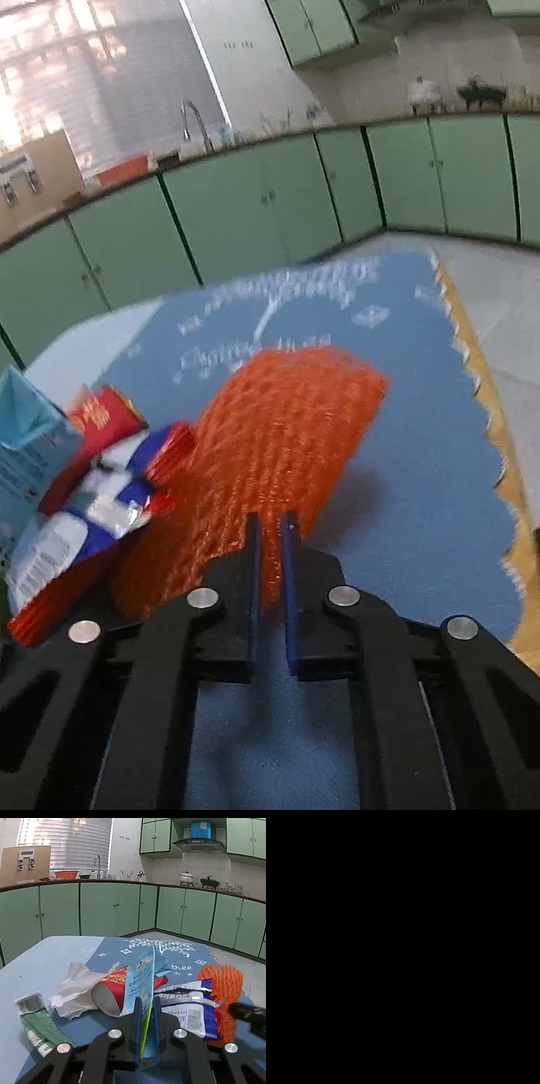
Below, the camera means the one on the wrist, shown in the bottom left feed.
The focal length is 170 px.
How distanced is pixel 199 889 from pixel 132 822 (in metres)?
1.783

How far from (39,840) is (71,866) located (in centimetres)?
61.0

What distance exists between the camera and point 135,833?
2.458 metres

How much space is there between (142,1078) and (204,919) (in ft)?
7.509

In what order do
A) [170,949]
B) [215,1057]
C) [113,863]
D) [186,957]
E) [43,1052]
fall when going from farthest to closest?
[113,863]
[170,949]
[186,957]
[43,1052]
[215,1057]

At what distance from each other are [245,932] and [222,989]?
6.717 ft

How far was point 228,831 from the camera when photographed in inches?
61.01

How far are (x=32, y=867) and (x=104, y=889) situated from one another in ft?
2.882

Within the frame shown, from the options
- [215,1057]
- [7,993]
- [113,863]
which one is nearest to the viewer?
[215,1057]

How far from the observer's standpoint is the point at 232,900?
5.796ft

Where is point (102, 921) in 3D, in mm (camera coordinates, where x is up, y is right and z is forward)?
(348, -364, 1902)

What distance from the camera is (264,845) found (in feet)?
4.204

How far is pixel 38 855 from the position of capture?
4.200 feet

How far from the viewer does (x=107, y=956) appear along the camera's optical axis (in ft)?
1.305

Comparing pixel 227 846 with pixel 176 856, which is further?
pixel 176 856

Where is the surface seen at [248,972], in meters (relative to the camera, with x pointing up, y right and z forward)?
(-0.205, 1.223, 1.428)

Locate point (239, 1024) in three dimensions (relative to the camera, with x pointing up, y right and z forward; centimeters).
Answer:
(-10.4, 15.3, 18.4)

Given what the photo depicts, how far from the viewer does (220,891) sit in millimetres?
1862

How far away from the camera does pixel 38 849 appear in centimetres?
125.6

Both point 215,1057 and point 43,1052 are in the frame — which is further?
point 43,1052

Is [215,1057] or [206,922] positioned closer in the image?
[215,1057]

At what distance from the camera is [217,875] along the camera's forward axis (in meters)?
2.257

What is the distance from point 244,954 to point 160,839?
2259 millimetres
